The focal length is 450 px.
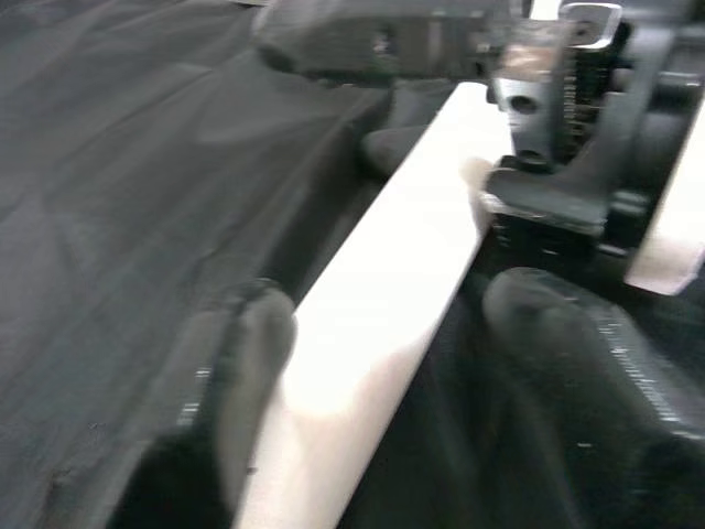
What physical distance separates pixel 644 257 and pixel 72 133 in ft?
0.94

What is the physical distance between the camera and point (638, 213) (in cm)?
10.0

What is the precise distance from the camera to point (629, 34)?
106 mm

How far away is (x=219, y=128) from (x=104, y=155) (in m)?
0.06

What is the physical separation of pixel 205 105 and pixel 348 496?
0.22 meters

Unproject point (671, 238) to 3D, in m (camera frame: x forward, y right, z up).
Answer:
(0.098, 0.070, 0.006)

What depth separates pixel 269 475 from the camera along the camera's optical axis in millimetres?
91

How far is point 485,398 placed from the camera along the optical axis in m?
0.12

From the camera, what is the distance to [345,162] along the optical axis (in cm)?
19.8

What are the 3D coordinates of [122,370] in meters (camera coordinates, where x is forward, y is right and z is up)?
(0.150, -0.079, -0.036)

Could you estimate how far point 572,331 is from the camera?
72 mm

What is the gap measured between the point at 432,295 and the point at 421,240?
17 mm

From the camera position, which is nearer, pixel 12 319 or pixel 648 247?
pixel 648 247

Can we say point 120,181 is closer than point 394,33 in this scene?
No

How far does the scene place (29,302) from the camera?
178 millimetres

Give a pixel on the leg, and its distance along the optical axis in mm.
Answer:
(386, 297), 116 mm

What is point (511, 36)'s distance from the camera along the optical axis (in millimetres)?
97

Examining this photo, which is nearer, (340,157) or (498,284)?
(498,284)
